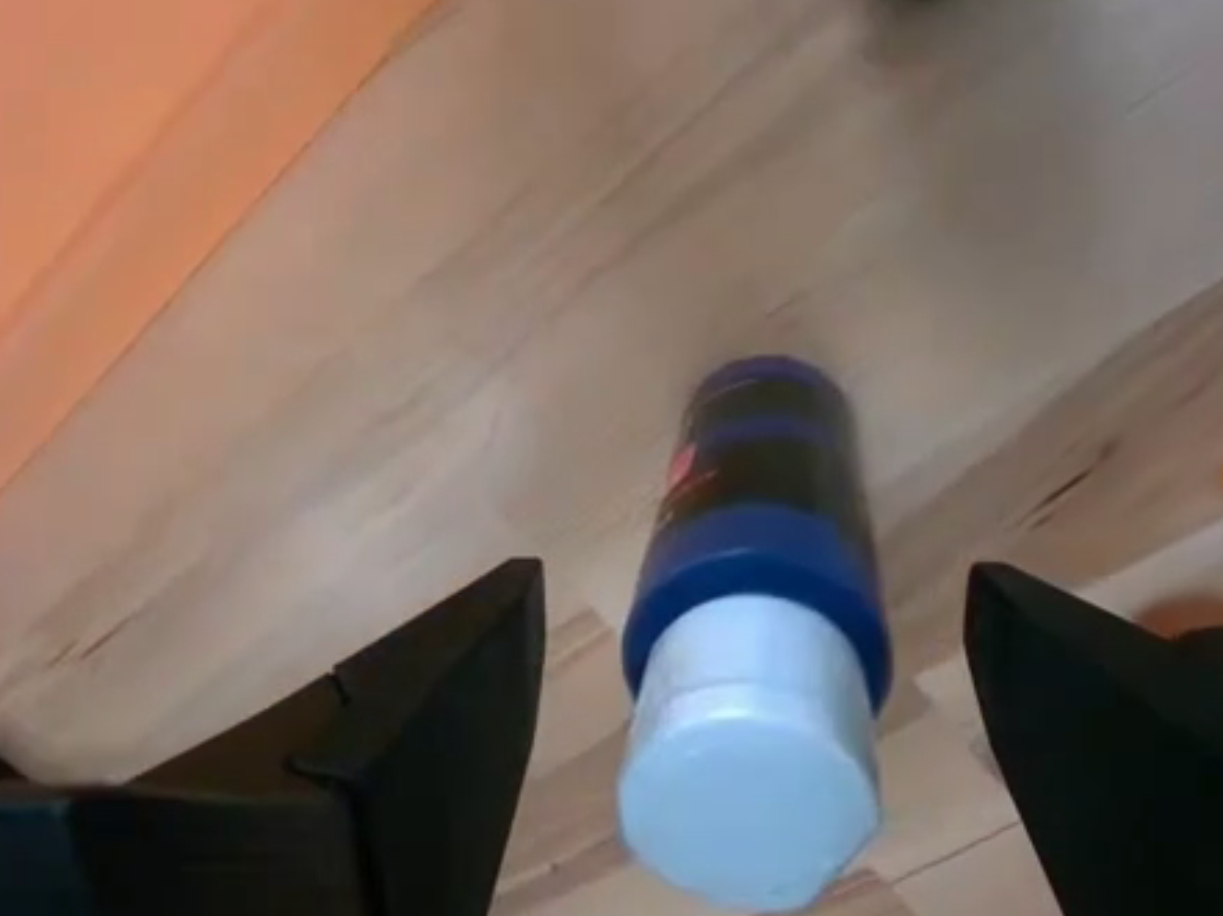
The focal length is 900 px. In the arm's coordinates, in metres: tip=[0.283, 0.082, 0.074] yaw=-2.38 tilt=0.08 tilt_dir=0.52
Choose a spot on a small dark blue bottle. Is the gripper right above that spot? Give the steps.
Small dark blue bottle: at (742, 621)
Spot straight below the gripper: (755, 617)
Error right in the image ≈ -0.002 m
Error up in the image ≈ 0.007 m
Image right, in the arm's axes = (cos(yaw), sin(yaw)) = (cos(-2.38), sin(-2.38)) = (-0.724, -0.690)
Image up, in the arm's axes = (-sin(yaw), cos(yaw)) = (0.690, -0.724)
Move = error right × image right + error up × image up = -0.002 × (-0.724, -0.690) + 0.007 × (0.690, -0.724) = (0.006, -0.004) m
New position = tip + move = (0.283, 0.082) + (0.006, -0.004) = (0.289, 0.078) m
Length of the move = √(0.006² + (-0.004)²) = 0.007 m
Lined up (within 0.02 m)? 0.007 < 0.02, so yes
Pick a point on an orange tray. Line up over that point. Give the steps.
Orange tray: at (34, 181)
Spot straight below the gripper: (755, 617)
Error right in the image ≈ -0.141 m
Error up in the image ≈ 0.051 m
Image right, in the arm's axes = (cos(yaw), sin(yaw)) = (cos(-2.38), sin(-2.38)) = (-0.724, -0.690)
Image up, in the arm's axes = (-sin(yaw), cos(yaw)) = (0.690, -0.724)
Move = error right × image right + error up × image up = -0.141 × (-0.724, -0.690) + 0.051 × (0.690, -0.724) = (0.137, 0.060) m
New position = tip + move = (0.283, 0.082) + (0.137, 0.060) = (0.420, 0.142) m
Length of the move = √(0.137² + 0.060²) = 0.150 m
Lined up before the move (within 0.02 m)? 0.150 ≥ 0.02, so no
